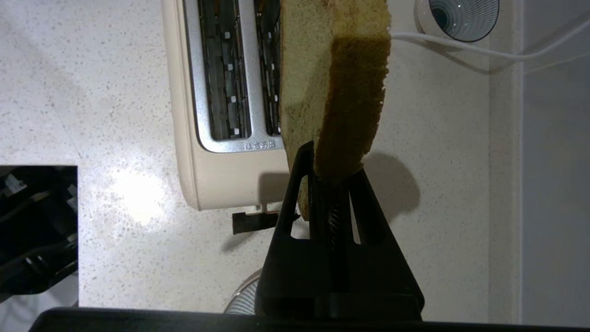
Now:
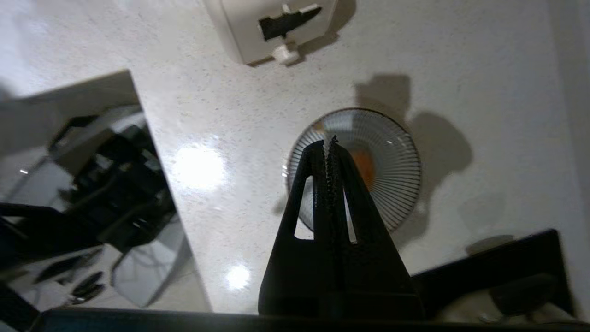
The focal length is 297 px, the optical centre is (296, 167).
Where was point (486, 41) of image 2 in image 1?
[435, 222]
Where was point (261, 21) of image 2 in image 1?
[235, 215]
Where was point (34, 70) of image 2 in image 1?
out of view
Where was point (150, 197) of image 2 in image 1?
[59, 238]
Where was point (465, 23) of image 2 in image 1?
[421, 203]
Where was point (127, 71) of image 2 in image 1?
[74, 167]
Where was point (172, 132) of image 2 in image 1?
[104, 244]
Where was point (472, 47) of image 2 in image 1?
[422, 225]
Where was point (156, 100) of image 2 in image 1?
[97, 206]
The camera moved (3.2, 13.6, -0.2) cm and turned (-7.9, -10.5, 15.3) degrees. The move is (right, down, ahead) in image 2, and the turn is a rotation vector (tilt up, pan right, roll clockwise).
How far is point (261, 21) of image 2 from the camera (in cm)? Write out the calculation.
Same point in image 1: (235, 215)
Lens distortion: small
With the camera's turn undone = (235, 215) rotated by (7.9, 10.5, -15.3) degrees = (299, 180)
Parallax in y = 180 − 21 = 159 px
Pixels from centre = 180 − 167 = 13 px
Depth = (focal length × move down − pixels from centre × move ahead) / parallax = (297 × 13.6 − 13 × (-0.2)) / 159 = (4039.2 − (-2.6)) / 159 = 4041.8 / 159 = 25.4 cm
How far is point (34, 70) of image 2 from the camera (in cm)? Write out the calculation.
Same point in image 1: out of view, so can't triangulate
Depth ≈ 37.5 cm
